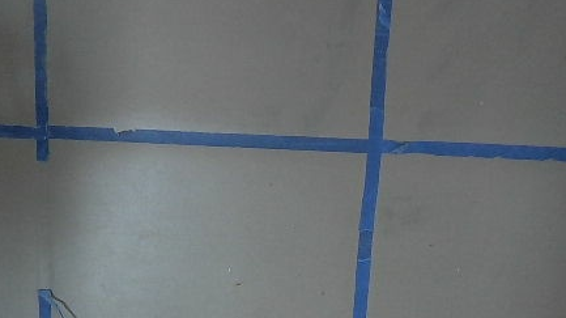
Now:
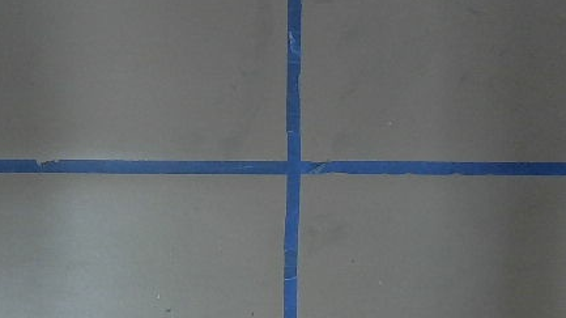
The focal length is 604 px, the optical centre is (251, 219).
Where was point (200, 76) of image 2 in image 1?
[282, 47]
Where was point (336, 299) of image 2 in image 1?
[410, 283]
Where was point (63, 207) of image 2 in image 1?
[138, 177]
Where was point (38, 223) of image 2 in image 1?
[114, 191]
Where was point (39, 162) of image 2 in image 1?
[117, 131]
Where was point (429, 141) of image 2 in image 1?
[523, 124]
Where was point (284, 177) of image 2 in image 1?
[364, 155]
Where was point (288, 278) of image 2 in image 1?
[361, 259]
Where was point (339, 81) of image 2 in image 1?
[429, 56]
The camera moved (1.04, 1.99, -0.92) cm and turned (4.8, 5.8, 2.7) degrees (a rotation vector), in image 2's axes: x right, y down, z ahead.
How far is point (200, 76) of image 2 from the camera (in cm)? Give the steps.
Same point in image 1: (282, 47)
Lens distortion: small
Corrected for the turn = (282, 47) rotated by (-4.8, -5.8, -2.7) degrees = (214, 101)
Disparity in y = 101 - 76 = 25 px
Pixels from centre = 101 - 219 = -118 px
Depth = (focal length * move down - pixels from centre * move ahead) / disparity = (604 * 1.99 - (-118) * (-0.92)) / 25 = (1201.96 - 108.56) / 25 = 1093.4 / 25 = 43.7 cm
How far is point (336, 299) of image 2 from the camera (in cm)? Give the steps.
Same point in image 1: (410, 283)
Lens distortion: small
Corrected for the turn = (410, 283) rotated by (-4.8, -5.8, -2.7) degrees = (352, 327)
Disparity in y = 327 - 299 = 28 px
Pixels from centre = 327 - 219 = 108 px
Depth = (focal length * move down - pixels from centre * move ahead) / disparity = (604 * 1.99 - 108 * (-0.92)) / 28 = (1201.96 - (-99.36)) / 28 = 1301.32 / 28 = 46.5 cm
